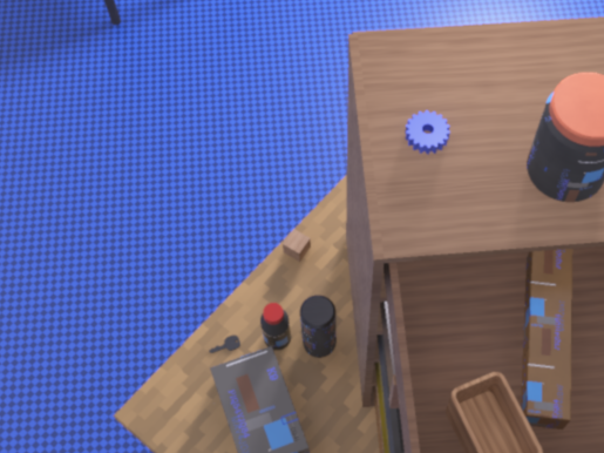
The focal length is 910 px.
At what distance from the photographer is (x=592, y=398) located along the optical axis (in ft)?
3.131

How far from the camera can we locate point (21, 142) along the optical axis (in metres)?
2.487

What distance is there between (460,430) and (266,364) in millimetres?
501

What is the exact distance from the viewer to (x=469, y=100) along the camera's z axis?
3.334 ft

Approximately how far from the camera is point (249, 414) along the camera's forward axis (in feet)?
4.383

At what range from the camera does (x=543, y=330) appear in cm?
95.3

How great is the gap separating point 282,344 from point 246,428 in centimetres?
15.5

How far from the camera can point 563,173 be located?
0.901m

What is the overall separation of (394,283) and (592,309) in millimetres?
237

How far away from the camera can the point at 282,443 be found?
131.5cm

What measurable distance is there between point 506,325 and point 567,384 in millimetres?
102

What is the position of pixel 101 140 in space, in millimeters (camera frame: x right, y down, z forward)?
(-533, -230, 2481)

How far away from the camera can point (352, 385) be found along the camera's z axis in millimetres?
1413

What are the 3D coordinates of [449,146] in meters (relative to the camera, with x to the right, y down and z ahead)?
(0.161, -0.088, 0.989)

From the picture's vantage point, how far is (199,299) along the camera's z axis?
7.400 feet

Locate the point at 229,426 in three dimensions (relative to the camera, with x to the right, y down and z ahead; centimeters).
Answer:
(-10.5, 29.0, 133.0)
